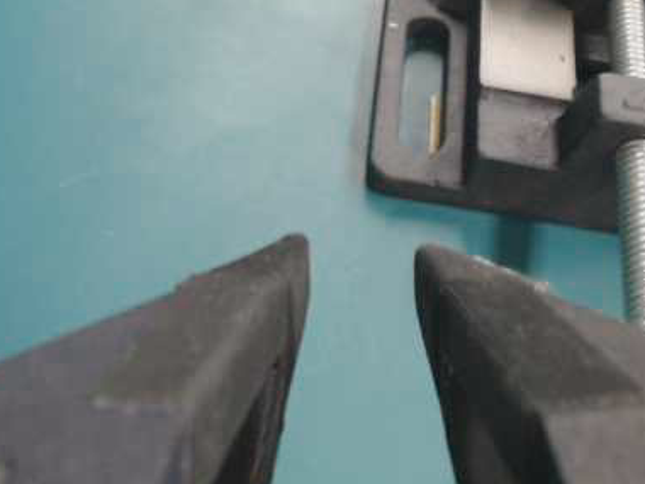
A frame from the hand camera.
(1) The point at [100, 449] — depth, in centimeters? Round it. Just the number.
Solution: 8
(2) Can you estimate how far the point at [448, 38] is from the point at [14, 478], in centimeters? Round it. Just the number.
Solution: 36
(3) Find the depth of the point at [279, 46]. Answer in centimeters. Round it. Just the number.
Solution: 41
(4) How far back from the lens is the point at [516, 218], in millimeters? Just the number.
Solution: 371
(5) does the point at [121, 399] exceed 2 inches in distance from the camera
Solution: Yes
